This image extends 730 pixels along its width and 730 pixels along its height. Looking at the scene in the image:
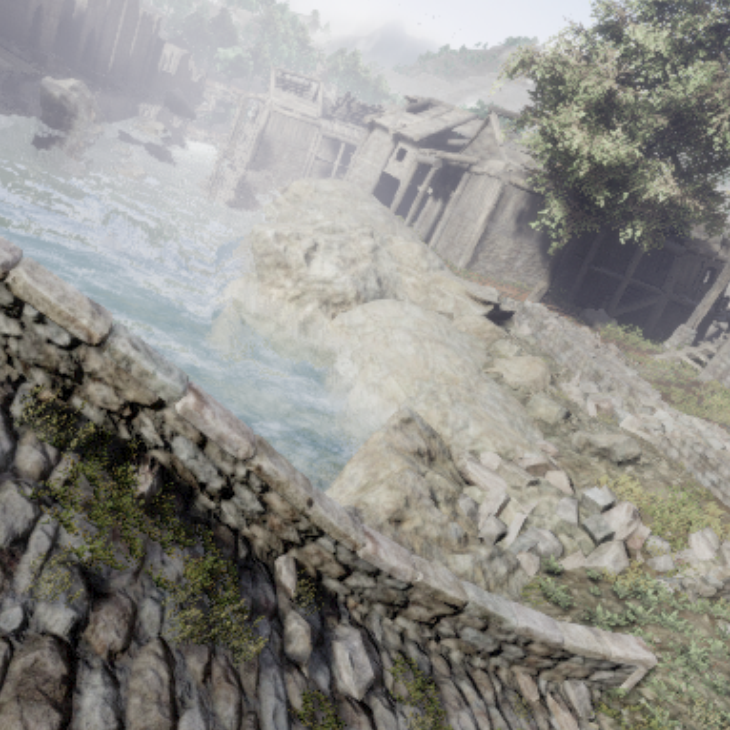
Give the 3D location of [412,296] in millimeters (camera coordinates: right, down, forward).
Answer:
(1542, -2335, 20634)

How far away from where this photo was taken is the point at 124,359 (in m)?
4.18

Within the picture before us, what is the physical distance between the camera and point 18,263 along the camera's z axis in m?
3.88

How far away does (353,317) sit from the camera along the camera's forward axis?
1737 cm

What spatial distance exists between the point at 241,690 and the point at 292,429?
911cm

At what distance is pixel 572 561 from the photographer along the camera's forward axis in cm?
970

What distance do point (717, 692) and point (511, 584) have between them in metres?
2.67

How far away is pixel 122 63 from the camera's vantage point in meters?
76.8

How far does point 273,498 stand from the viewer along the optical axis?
506 centimetres

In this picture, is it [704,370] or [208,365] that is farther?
[704,370]

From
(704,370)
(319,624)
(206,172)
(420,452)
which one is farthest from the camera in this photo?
(206,172)

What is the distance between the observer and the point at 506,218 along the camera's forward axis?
31819mm

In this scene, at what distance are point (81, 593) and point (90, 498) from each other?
0.73 m

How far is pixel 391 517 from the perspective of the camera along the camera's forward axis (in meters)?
8.22

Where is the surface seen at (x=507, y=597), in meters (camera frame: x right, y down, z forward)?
(2.00, 3.29, 8.82)

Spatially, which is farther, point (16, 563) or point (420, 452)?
point (420, 452)

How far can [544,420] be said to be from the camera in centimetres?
1370

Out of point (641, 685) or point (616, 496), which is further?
point (616, 496)

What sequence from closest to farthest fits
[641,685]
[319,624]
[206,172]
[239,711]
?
[239,711] → [319,624] → [641,685] → [206,172]

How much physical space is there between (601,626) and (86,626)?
23.6 ft

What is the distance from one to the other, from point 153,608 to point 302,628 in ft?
4.77

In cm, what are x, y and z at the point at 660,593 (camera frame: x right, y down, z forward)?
(420, 327, 904)

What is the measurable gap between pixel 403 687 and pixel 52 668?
3.47m
